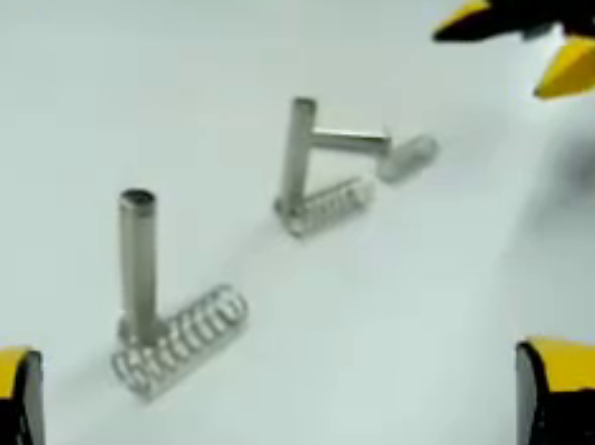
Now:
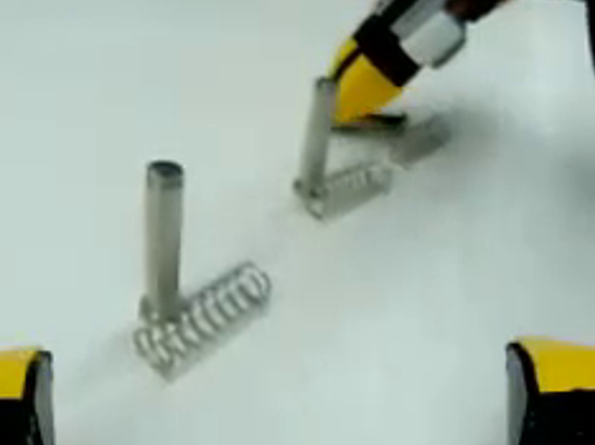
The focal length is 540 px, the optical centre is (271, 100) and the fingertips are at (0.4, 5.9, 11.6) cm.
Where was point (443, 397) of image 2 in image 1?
[426, 413]
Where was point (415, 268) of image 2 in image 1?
[399, 284]
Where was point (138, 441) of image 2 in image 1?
out of view
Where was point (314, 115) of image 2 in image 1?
[293, 135]
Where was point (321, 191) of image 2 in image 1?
[301, 211]
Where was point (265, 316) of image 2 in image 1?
[243, 338]
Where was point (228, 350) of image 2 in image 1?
[207, 371]
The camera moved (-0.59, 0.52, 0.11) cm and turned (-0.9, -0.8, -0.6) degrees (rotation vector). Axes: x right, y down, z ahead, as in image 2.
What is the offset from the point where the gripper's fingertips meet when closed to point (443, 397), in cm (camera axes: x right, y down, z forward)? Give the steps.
Match in image 1: (426, 413)
Lens distortion: too large to triangulate
Estimated depth ≈ 15.1 cm
Right of the camera ≈ 5.6 cm
Down from the camera ≈ 9.7 cm
Offset = (right, down, depth) - fingertips = (5.6, 9.7, 15.1) - (0.4, 5.9, 11.6) = (5.2, 3.8, 3.5) cm
Between the fingers? no
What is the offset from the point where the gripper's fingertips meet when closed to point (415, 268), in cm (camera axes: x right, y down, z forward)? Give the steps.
Match in image 1: (399, 284)
Lens distortion: too large to triangulate
Estimated depth ≈ 21.6 cm
Right of the camera ≈ 6.1 cm
Down from the camera ≈ 7.1 cm
Offset = (right, down, depth) - fingertips = (6.1, 7.1, 21.6) - (0.4, 5.9, 11.6) = (5.7, 1.2, 10.0) cm
Between the fingers? no
